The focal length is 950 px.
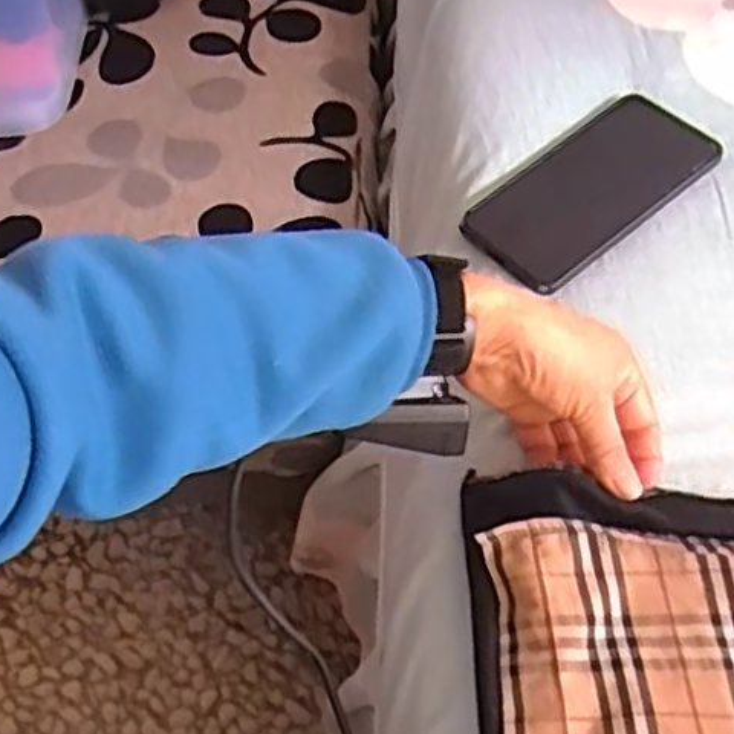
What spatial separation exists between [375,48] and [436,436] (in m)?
0.515

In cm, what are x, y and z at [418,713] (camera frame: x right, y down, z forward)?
(2.5, 17.8, 50.3)

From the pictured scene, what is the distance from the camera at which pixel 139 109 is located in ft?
2.534

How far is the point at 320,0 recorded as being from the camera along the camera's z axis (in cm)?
88.4

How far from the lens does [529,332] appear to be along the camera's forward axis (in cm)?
46.2

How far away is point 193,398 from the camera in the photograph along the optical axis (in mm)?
380

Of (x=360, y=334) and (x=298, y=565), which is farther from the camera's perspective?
(x=298, y=565)

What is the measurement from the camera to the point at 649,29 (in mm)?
698

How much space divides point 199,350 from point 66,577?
697 mm

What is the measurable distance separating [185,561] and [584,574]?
2.046ft

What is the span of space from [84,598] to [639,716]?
0.677 metres

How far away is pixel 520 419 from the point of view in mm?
531

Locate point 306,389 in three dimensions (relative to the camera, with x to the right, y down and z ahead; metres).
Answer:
(-0.027, 0.009, 0.406)

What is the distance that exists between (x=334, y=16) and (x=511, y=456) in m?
0.512

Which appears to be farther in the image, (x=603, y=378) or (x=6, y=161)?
(x=6, y=161)

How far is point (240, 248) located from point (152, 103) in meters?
0.431

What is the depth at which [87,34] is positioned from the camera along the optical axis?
83.9cm

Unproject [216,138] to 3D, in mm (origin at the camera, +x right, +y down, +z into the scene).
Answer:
(-124, -188, 758)

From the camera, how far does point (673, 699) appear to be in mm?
452

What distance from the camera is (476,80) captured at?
2.259 ft

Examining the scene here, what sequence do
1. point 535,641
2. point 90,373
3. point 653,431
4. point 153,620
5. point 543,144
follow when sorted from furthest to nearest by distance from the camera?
point 153,620
point 543,144
point 653,431
point 535,641
point 90,373

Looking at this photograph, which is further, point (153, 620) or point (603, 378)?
point (153, 620)

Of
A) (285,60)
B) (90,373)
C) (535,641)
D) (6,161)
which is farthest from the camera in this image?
(285,60)
